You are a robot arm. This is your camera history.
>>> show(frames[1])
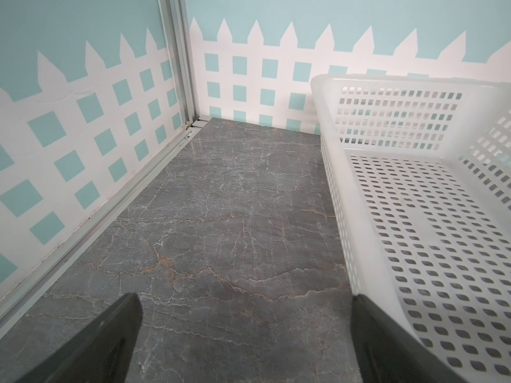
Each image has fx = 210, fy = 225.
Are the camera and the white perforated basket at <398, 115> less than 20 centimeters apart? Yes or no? No.
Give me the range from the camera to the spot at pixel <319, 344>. 17.6 centimeters.
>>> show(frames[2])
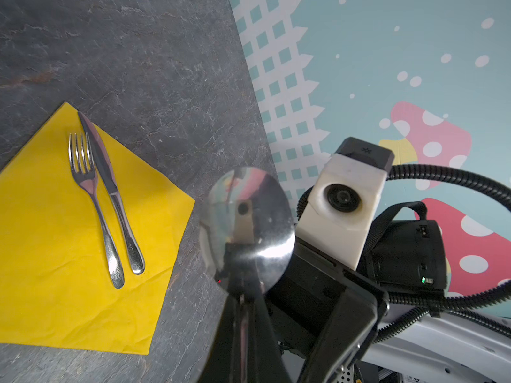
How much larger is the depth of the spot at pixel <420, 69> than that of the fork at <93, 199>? 22.7 centimeters.
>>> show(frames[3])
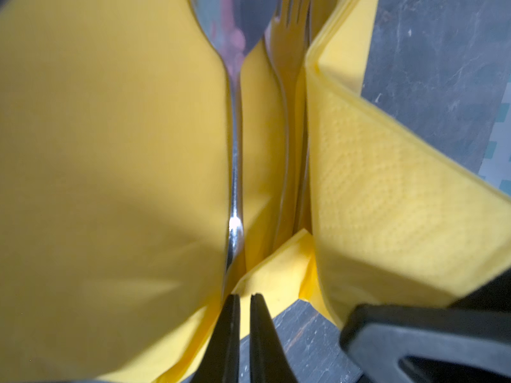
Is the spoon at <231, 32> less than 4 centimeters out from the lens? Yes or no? No.
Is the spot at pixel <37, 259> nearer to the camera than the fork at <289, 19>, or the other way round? The spot at pixel <37, 259>.
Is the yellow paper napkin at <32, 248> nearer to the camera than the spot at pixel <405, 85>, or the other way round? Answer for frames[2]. The yellow paper napkin at <32, 248>.
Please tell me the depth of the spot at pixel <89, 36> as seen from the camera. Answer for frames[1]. 25.6 centimeters.
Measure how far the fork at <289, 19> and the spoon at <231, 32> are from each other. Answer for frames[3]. 2.9 centimeters.
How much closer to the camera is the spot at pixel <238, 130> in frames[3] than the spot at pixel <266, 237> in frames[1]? 15.7 centimeters.
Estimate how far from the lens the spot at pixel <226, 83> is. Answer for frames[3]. 7.7 centimeters.
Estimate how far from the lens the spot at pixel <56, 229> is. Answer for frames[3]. 6.0 centimeters.
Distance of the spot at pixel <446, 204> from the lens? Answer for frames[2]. 51.5 centimeters.
